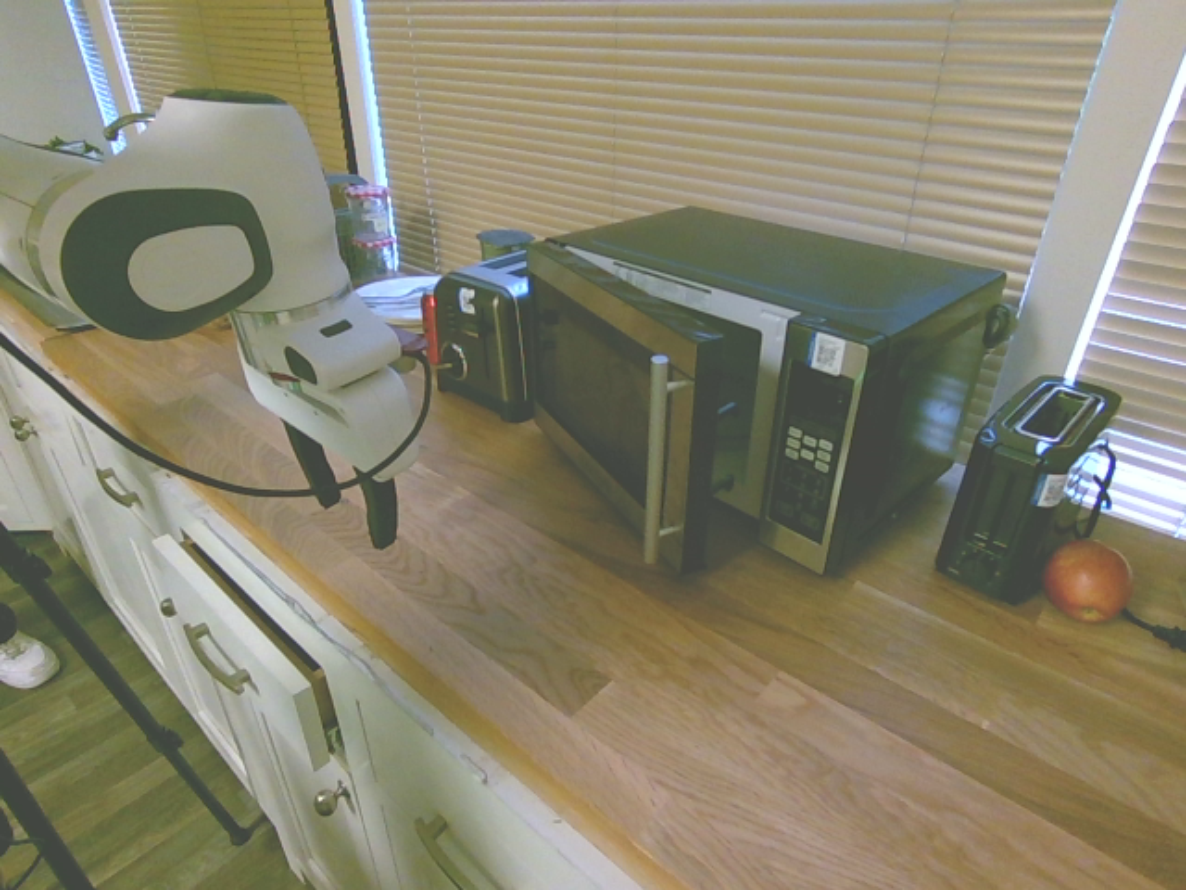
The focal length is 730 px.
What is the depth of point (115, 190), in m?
0.390
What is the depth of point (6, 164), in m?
0.436
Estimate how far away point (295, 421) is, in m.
0.586
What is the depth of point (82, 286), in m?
0.390
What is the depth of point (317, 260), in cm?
49.1
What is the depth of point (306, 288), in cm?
49.0
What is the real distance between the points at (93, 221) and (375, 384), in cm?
18.1
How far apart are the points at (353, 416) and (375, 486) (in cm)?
9.4
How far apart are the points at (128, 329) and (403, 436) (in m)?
0.177
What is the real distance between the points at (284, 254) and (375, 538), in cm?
24.0
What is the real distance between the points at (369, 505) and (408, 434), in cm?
8.8
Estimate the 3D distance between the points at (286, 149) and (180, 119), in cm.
5.7
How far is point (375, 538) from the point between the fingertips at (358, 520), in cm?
5.0
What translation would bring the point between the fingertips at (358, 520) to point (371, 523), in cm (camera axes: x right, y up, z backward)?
2.7, 0.2, 5.0
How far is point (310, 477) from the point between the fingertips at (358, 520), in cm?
5.7
